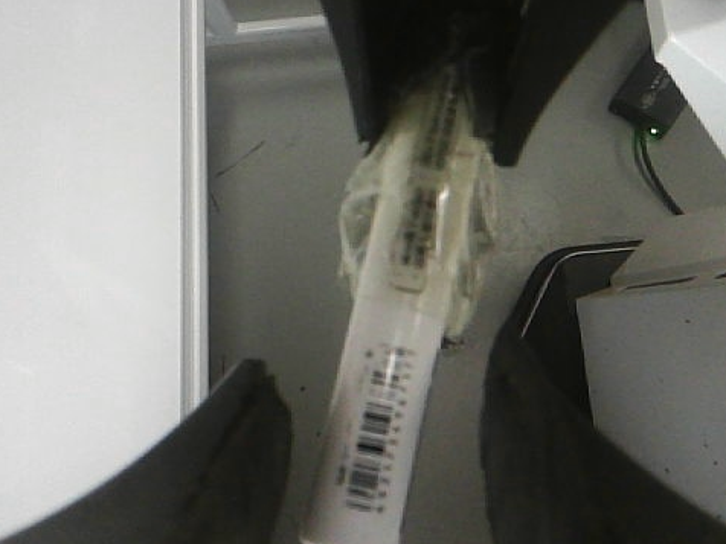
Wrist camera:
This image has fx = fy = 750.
Question: Determine whether the spot at x=331, y=177 or the spot at x=95, y=528 is closer to the camera.
Answer: the spot at x=95, y=528

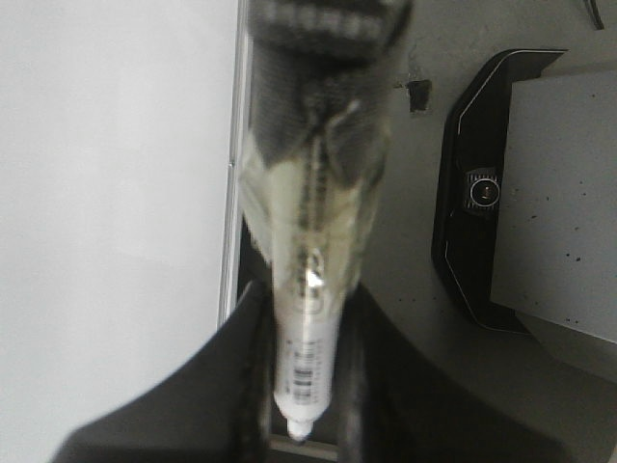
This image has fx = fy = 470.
Question: Determine whether the spot at x=219, y=139 or the spot at x=525, y=105 is closer to the camera.
Answer: the spot at x=219, y=139

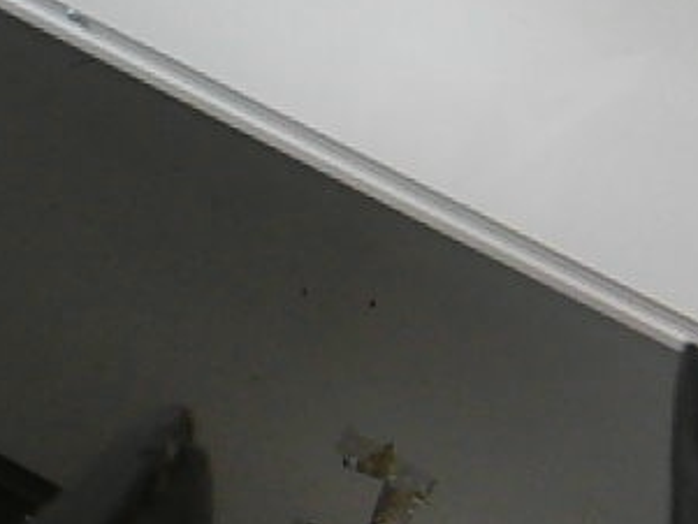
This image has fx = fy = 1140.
Question: Determine whether the spot at x=235, y=82 or the spot at x=515, y=61 is closer to the camera.
Answer: the spot at x=515, y=61

